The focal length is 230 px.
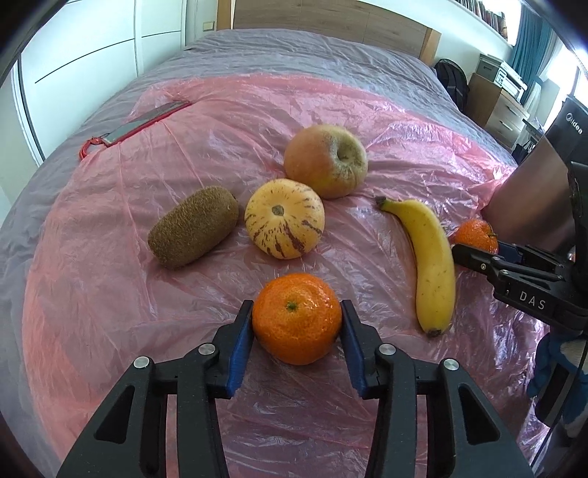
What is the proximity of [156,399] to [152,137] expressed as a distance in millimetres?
275

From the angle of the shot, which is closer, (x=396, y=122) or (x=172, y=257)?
(x=172, y=257)

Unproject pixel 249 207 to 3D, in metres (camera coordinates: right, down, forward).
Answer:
(-0.030, -0.028, 0.145)

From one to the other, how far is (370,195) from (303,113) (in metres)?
0.147

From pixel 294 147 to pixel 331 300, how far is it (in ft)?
0.437

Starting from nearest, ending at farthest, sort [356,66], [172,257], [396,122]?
1. [172,257]
2. [396,122]
3. [356,66]

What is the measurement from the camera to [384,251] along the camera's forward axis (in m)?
0.164

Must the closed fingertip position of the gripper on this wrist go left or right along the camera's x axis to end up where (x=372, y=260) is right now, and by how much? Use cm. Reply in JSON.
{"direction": "right", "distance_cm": 5.7}

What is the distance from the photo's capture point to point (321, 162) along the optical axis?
0.554 feet

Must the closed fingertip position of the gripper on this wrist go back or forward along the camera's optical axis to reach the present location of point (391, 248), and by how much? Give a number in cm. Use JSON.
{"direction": "forward", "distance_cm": 3.7}

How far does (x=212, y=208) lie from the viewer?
14.6 cm

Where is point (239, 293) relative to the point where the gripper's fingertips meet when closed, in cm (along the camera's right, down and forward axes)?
(-3.4, -0.7, 0.5)

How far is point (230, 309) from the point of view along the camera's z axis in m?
0.127

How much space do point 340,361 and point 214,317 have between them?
7.7 centimetres

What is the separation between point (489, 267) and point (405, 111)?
0.344 m

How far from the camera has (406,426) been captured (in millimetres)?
39

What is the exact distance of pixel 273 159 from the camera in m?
0.203

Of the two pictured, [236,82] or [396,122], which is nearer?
[396,122]

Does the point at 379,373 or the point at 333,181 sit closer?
the point at 379,373

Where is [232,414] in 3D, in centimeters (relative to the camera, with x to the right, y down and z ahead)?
(-3.1, 8.3, 8.8)

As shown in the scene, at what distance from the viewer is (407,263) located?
0.163 meters

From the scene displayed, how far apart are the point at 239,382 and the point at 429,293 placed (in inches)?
5.17

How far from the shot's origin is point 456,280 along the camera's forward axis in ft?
0.521

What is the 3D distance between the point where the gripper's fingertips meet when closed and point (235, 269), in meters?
0.047

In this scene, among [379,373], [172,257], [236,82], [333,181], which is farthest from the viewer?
[236,82]

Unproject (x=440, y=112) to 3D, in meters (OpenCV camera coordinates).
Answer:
(0.464, -0.436, 0.511)

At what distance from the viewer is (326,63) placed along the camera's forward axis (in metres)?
0.618
